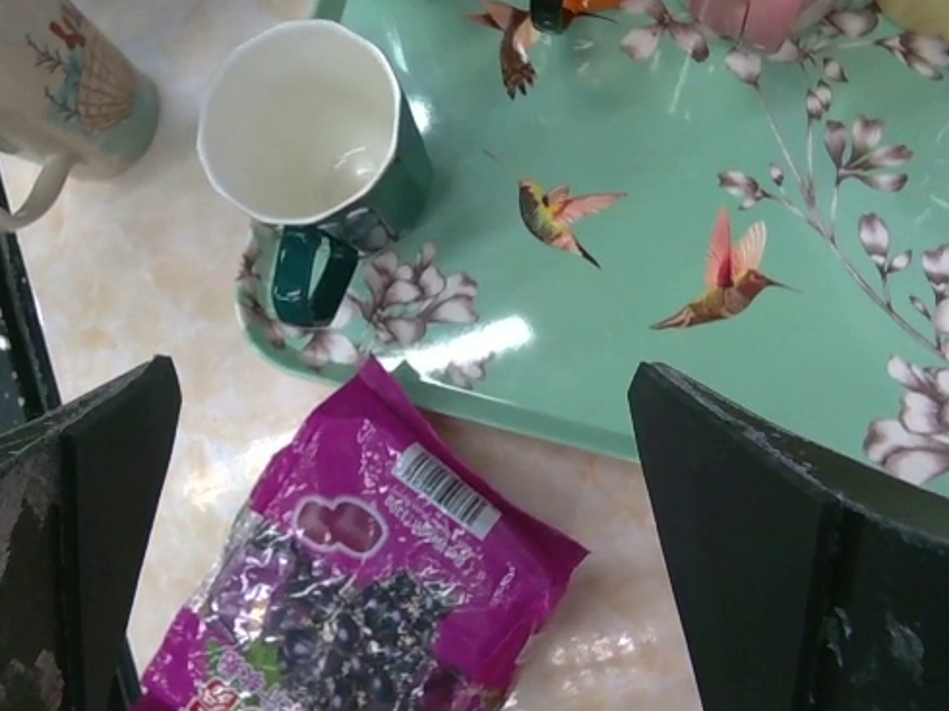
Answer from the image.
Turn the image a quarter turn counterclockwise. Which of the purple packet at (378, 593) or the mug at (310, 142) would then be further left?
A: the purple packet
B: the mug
B
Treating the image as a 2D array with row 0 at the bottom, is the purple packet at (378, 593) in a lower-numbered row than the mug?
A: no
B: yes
B
